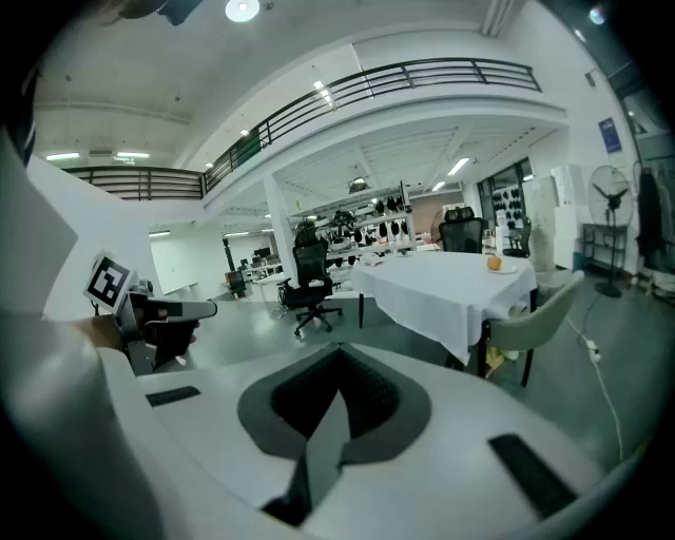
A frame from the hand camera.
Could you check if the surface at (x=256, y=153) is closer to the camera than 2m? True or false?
false
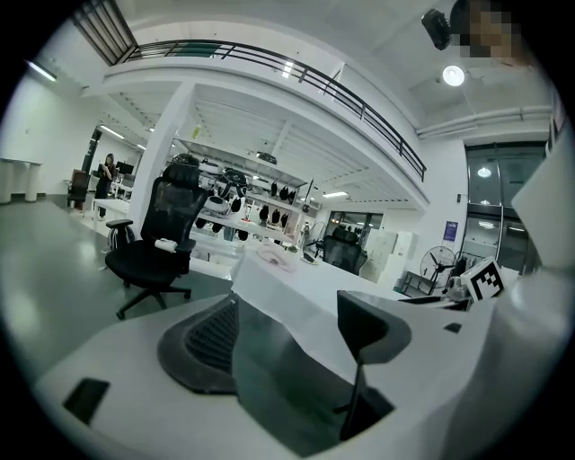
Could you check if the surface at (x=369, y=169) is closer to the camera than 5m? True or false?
true
